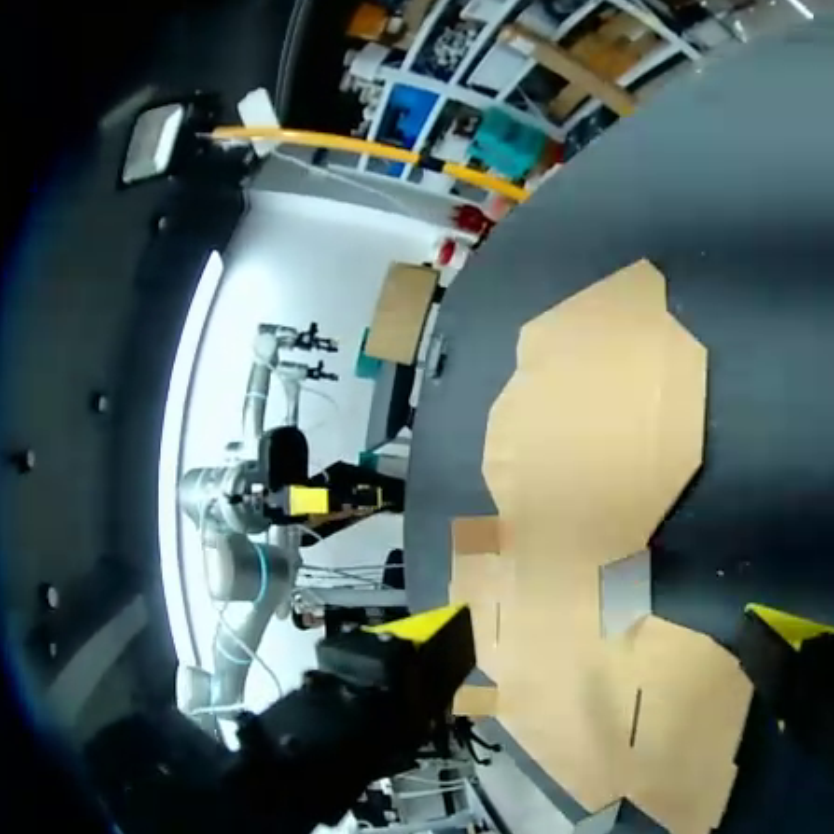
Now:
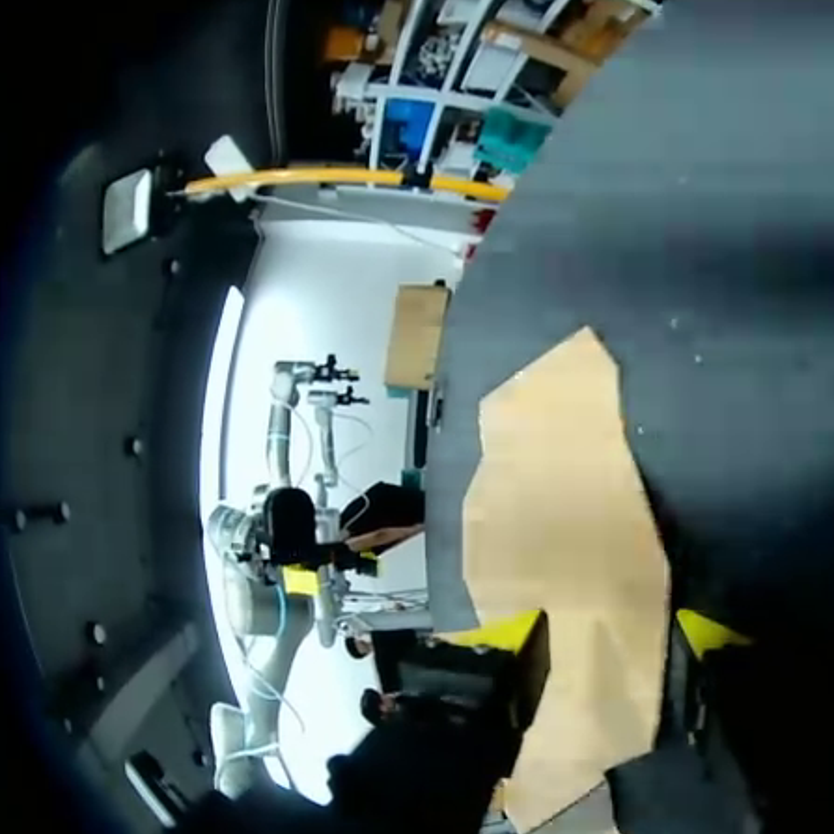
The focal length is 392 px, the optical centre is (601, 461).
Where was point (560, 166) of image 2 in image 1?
[607, 166]
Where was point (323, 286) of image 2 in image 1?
[302, 262]
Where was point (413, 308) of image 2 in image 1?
[405, 282]
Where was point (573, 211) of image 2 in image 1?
[622, 196]
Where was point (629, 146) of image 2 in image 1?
[670, 161]
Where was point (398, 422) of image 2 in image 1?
[361, 405]
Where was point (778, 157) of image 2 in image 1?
[760, 180]
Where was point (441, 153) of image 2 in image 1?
[435, 144]
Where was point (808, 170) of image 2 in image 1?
[773, 186]
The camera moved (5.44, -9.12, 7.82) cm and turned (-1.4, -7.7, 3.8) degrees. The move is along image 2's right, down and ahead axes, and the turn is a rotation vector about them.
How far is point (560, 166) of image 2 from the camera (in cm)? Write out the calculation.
In image 1: (607, 166)
Lens distortion: too large to triangulate
Depth ≈ 21.5 cm
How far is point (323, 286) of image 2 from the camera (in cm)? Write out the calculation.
In image 1: (302, 262)
Lens distortion: too large to triangulate
Depth ≈ 242.6 cm
